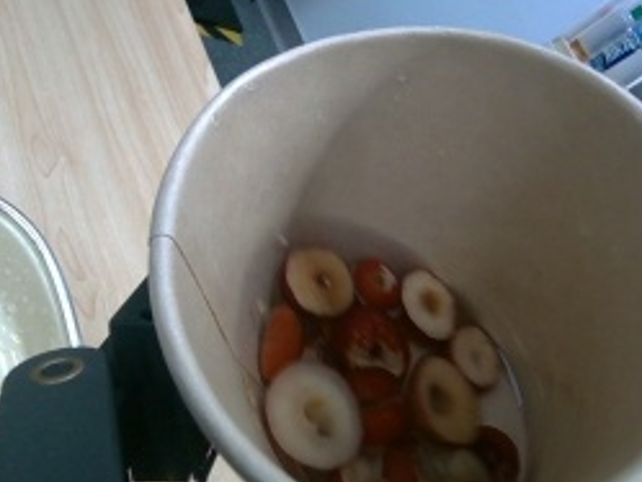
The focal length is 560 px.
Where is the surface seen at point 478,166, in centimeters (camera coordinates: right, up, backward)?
(3.2, 1.5, -11.1)

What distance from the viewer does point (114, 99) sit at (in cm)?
44.1

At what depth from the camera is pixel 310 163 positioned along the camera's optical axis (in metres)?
0.108

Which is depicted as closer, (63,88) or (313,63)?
(313,63)

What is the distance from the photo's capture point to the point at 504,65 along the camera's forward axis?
0.092 metres

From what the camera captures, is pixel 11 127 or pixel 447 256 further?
pixel 11 127

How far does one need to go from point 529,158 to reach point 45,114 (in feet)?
1.235

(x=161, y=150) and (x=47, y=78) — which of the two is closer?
(x=47, y=78)

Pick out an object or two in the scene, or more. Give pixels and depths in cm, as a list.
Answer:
- cup (540, 145): 9.6 cm

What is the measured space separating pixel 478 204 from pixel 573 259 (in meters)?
0.026

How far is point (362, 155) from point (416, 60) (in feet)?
0.080

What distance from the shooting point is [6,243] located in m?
0.210

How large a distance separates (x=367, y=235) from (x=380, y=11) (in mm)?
1609

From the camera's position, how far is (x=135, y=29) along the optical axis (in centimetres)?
49.2

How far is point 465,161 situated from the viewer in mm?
113

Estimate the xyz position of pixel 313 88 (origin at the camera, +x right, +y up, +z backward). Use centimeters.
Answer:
(-0.1, 2.6, -9.5)

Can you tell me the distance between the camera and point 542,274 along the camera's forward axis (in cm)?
11.0

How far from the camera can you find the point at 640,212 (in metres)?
0.082
